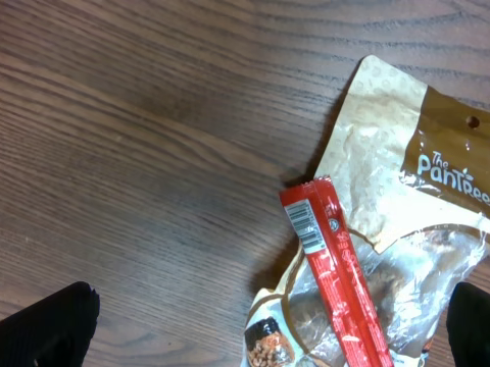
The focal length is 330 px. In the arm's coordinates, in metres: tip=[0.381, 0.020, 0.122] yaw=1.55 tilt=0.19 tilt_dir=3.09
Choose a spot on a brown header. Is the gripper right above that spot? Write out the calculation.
Brown header: pixel (461, 149)
Where the gripper would land: (264, 185)
Error right in the image ≈ 0.115 m
Error up in the image ≈ 0.027 m
Image right, in the arm's axes = (cos(yaw), sin(yaw)) = (cos(1.55), sin(1.55)) = (0.021, 1.000)
Image up, in the arm's axes = (-sin(yaw), cos(yaw)) = (-1.000, 0.021)
Move = error right · image right + error up · image up = 0.115 · (0.021, 1.000) + 0.027 · (-1.000, 0.021) = (-0.025, 0.116) m
Target = tip + move = (0.381, 0.020) + (-0.025, 0.116) = (0.356, 0.136) m
Length of the move = √((-0.025)² + 0.116²) = 0.119 m
Lined up (within 0.02 m)? 0.119 ≥ 0.02, so no
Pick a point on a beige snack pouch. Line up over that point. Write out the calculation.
Beige snack pouch: pixel (445, 177)
Where the gripper would land: (264, 185)
Error right in the image ≈ 0.105 m
Error up in the image ≈ 0.012 m
Image right, in the arm's axes = (cos(yaw), sin(yaw)) = (cos(1.55), sin(1.55)) = (0.021, 1.000)
Image up, in the arm's axes = (-sin(yaw), cos(yaw)) = (-1.000, 0.021)
Move = error right · image right + error up · image up = 0.105 · (0.021, 1.000) + 0.012 · (-1.000, 0.021) = (-0.010, 0.105) m
Target = tip + move = (0.381, 0.020) + (-0.010, 0.105) = (0.371, 0.125) m
Length of the move = √((-0.010)² + 0.105²) = 0.105 m
Lined up before moving (within 0.02 m)? 0.105 ≥ 0.02, so no
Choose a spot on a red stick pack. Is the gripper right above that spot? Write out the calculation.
Red stick pack: pixel (309, 200)
Where the gripper would land: (264, 185)
Error right in the image ≈ 0.027 m
Error up in the image ≈ -0.004 m
Image right, in the arm's axes = (cos(yaw), sin(yaw)) = (cos(1.55), sin(1.55)) = (0.021, 1.000)
Image up, in the arm's axes = (-sin(yaw), cos(yaw)) = (-1.000, 0.021)
Move = error right · image right + error up · image up = 0.027 · (0.021, 1.000) + (-0.004) · (-1.000, 0.021) = (0.005, 0.027) m
Target = tip + move = (0.381, 0.020) + (0.005, 0.027) = (0.386, 0.047) m
Length of the move = √(0.005² + 0.027²) = 0.027 m
Lined up (within 0.02 m)? 0.027 ≥ 0.02, so no
